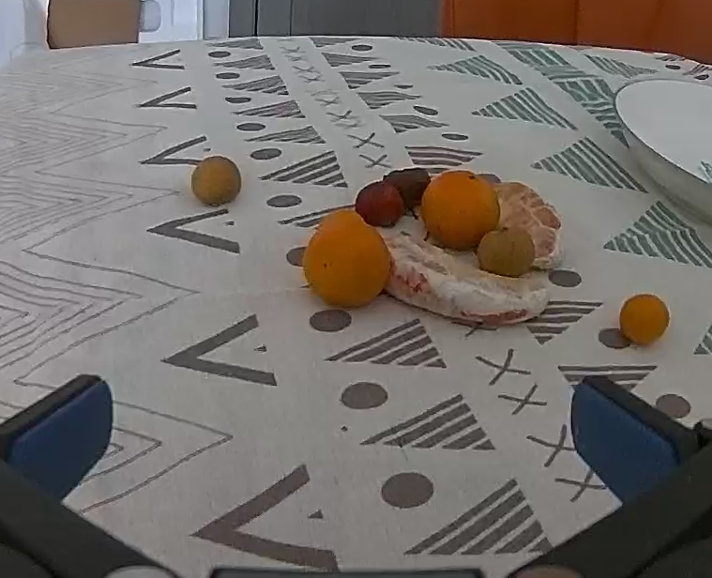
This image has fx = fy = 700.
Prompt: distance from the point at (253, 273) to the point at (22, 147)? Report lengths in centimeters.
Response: 19.9 centimeters

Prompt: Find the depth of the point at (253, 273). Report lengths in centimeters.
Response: 32.2 centimeters

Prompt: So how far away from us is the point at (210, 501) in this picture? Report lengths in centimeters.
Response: 22.4 centimeters

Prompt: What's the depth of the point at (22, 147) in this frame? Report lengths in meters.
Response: 0.402 meters

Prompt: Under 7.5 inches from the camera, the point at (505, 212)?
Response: no

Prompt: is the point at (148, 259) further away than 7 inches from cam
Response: yes

